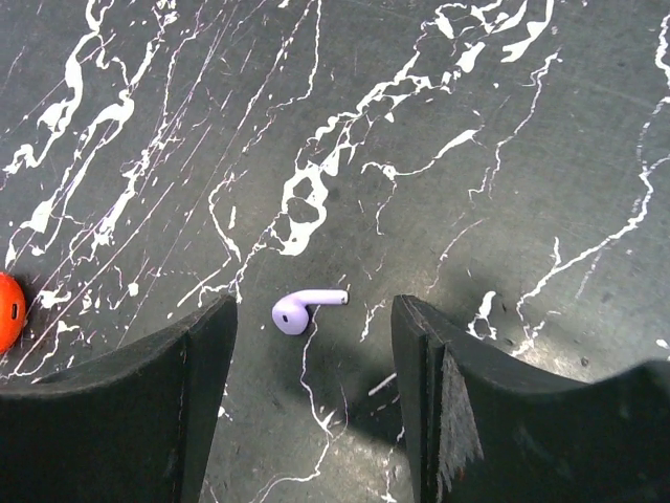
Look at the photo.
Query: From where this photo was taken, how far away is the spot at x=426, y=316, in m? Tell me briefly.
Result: 0.115 metres, roughly.
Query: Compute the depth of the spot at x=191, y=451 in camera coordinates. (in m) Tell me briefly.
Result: Estimated at 0.098 metres.
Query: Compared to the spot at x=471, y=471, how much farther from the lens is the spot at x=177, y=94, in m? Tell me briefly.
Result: Just about 0.148 metres.
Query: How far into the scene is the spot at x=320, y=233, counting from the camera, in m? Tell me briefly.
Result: Estimated at 0.186 metres.
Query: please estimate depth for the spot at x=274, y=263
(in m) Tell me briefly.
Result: 0.190 metres, roughly.
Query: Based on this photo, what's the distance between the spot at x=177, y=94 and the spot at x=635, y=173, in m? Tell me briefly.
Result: They're about 0.216 metres apart.
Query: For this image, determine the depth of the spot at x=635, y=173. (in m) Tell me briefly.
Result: I'd estimate 0.154 metres.
